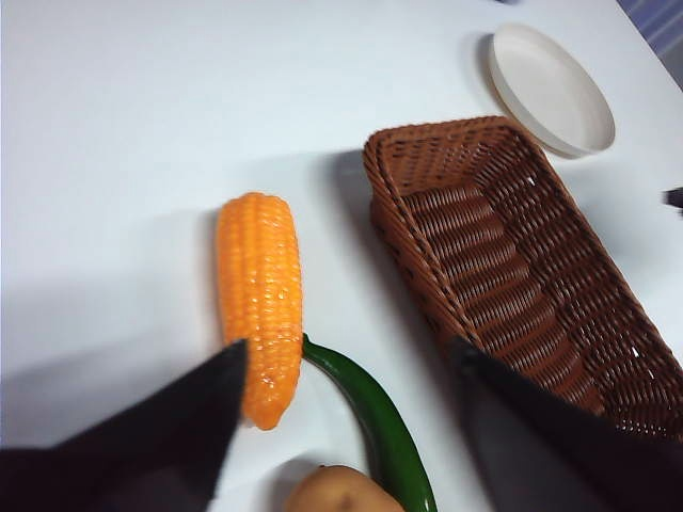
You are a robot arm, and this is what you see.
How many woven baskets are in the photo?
There is one woven basket.
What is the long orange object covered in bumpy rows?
It is an ear of corn.
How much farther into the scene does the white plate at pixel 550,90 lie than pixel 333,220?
About 26.6cm.
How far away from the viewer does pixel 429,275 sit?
About 30.1cm.
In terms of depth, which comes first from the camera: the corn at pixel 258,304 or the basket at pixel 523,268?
The corn.
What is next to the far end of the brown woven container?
A shallow white dish is next to its far end.
